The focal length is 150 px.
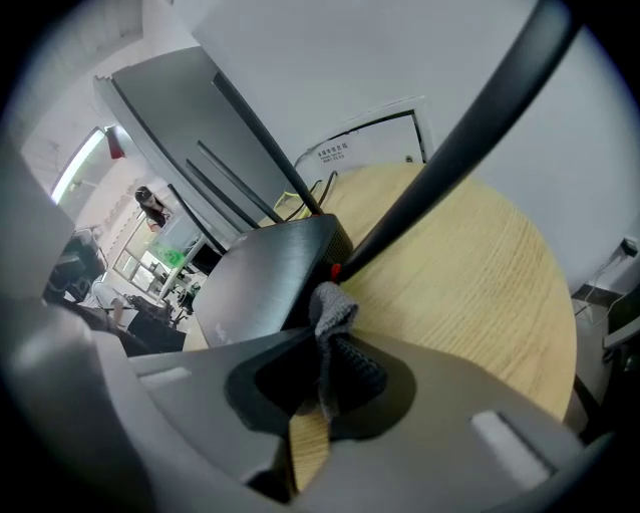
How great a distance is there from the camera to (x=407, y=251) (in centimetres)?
12.5

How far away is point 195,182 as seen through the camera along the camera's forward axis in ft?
1.156

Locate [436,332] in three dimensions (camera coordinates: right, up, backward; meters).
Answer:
(0.074, -0.049, -0.076)

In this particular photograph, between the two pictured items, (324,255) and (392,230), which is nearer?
(392,230)

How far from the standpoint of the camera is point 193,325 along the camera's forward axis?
10.40 inches

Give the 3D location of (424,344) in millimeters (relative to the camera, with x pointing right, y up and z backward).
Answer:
(66, -56, -76)

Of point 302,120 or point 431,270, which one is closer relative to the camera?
point 431,270

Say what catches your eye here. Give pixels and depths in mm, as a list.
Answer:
- small grey cloth (336, 323): 96 mm
- router (261, 288): 130 mm

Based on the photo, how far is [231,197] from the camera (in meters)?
0.443

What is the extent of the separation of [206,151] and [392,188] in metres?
0.289

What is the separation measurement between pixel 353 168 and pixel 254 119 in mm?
275

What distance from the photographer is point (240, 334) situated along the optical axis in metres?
0.106

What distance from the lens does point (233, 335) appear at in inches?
4.33

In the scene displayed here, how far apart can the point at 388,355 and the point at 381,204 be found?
0.582 ft

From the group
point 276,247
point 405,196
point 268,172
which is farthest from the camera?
point 268,172

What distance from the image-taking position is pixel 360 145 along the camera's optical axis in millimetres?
262

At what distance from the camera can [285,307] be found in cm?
10.0

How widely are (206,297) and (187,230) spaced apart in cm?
102.5
